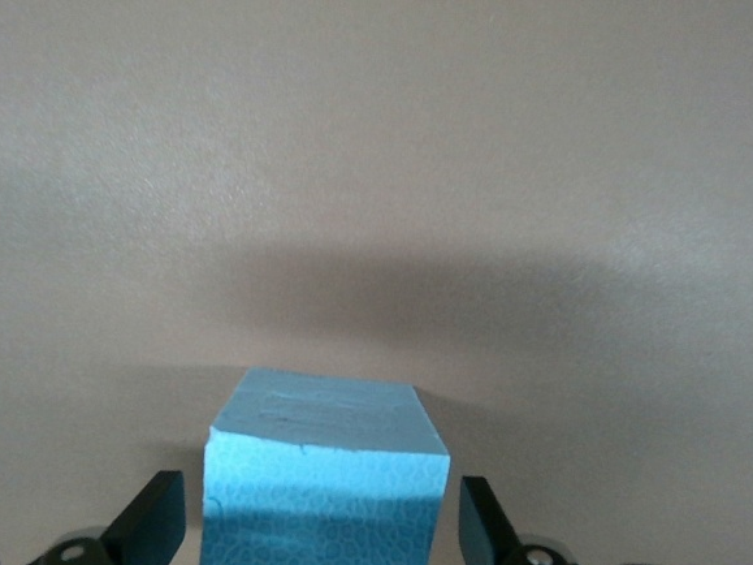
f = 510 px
**Question:** how much to nudge the hand left or right for the blue block @ x=325, y=520
Reply in plain English.
**Answer:** It's 0.004 metres right.

